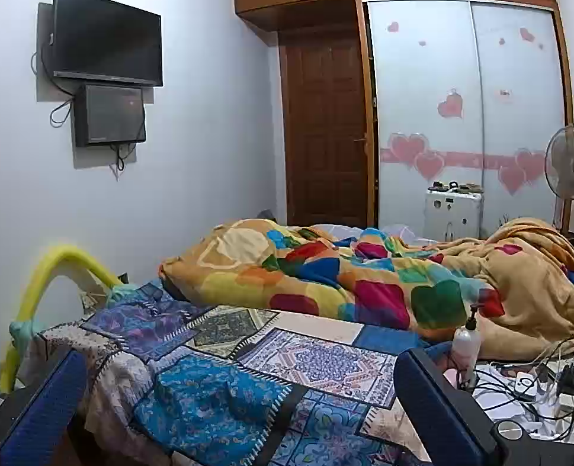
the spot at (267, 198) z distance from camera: 3.4m
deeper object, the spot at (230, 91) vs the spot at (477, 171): The spot at (230, 91)
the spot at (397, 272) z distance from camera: 1.0m
